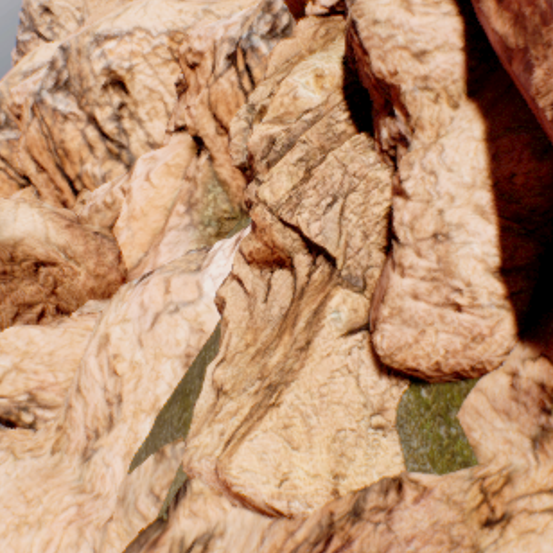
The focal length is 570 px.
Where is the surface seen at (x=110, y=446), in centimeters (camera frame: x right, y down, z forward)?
(-342, 339, 1206)

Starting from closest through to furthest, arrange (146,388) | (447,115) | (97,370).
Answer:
(447,115), (146,388), (97,370)

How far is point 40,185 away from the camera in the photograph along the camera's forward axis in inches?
2032

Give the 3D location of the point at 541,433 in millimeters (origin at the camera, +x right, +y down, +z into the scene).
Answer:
(2155, 1249, 4979)

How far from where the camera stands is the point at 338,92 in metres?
7.37

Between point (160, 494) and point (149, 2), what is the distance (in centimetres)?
4382

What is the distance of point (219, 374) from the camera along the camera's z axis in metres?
8.80

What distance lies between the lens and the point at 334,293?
682 cm

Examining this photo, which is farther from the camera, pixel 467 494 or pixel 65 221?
pixel 65 221

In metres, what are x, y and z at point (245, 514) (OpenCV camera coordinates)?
(-0.44, 3.12, 8.07)

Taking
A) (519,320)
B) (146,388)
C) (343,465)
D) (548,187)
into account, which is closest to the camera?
(548,187)

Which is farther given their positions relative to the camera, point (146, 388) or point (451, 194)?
point (146, 388)

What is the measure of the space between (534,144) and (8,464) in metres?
13.2

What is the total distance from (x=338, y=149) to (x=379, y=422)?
321 centimetres

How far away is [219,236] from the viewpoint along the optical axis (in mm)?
29555

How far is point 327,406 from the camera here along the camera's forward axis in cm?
670

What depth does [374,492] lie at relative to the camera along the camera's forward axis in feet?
20.4

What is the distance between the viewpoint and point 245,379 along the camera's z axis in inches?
323

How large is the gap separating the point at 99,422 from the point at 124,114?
3537 cm

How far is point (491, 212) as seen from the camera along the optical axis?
5174 millimetres

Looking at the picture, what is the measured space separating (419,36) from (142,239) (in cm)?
2789

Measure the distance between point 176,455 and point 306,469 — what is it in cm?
362

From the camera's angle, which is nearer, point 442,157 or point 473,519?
point 473,519
